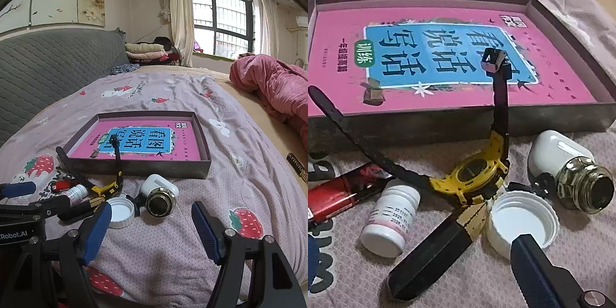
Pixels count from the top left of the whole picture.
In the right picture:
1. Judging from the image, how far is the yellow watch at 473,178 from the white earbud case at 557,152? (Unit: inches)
3.0 in
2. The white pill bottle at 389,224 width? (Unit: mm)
25 mm
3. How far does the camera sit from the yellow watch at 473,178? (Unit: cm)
20.4 cm
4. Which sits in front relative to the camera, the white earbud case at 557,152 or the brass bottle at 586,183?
the brass bottle
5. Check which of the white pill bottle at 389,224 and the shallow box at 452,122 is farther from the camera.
the shallow box
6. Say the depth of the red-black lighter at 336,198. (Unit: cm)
19.2 cm
